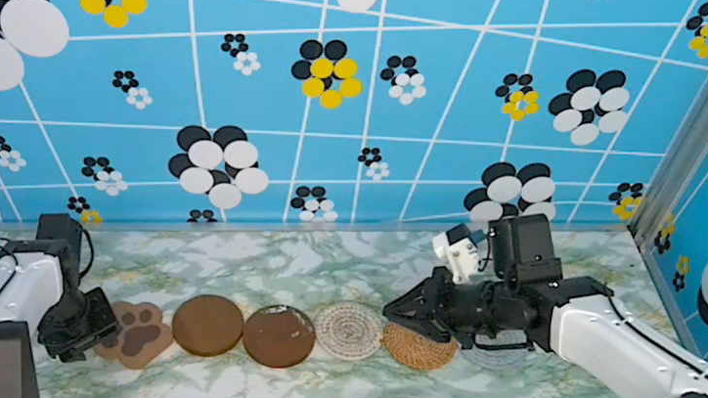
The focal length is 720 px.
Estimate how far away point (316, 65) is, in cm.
103.9
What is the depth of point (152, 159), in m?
1.173
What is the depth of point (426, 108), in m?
1.095
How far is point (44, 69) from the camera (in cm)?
104.9
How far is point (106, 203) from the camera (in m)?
1.239
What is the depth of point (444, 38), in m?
1.009
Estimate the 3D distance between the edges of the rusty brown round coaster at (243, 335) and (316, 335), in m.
0.110
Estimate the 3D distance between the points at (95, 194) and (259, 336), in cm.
39.3
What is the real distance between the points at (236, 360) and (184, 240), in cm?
26.5
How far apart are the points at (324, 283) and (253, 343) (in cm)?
16.5
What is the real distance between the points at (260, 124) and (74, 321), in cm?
43.3
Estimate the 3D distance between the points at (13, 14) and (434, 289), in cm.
66.8
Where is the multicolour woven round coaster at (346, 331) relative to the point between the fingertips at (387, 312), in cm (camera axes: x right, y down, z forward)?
-3.3, 3.2, 15.6
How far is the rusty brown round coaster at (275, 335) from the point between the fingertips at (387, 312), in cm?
21.4
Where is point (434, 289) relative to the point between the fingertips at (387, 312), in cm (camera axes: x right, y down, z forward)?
3.6, -2.9, -9.7
